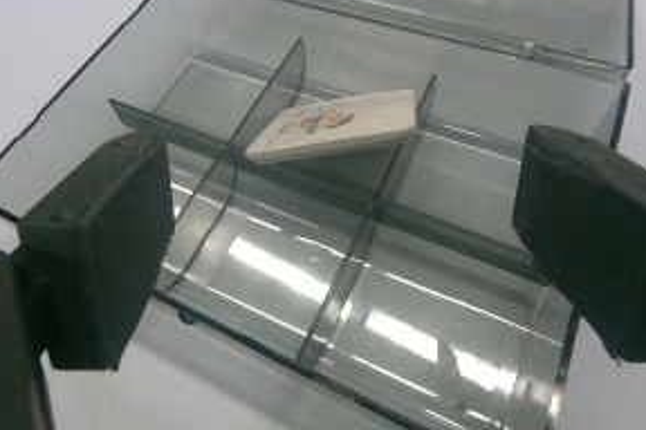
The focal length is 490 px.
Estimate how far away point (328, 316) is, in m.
0.16
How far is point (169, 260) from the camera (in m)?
0.18
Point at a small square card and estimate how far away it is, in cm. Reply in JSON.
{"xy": [366, 122], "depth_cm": 16.3}
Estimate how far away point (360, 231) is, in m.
0.16
